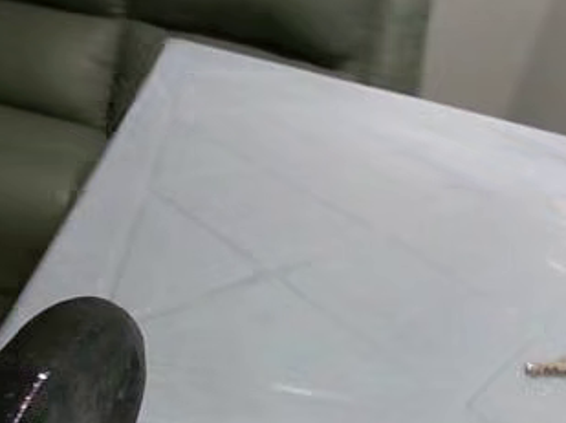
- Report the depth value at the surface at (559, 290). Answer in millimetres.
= 455
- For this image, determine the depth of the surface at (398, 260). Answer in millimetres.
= 436
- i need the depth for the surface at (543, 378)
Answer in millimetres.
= 339
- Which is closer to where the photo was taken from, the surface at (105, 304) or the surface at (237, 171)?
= surface at (105, 304)
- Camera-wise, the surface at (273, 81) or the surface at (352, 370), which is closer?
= surface at (352, 370)
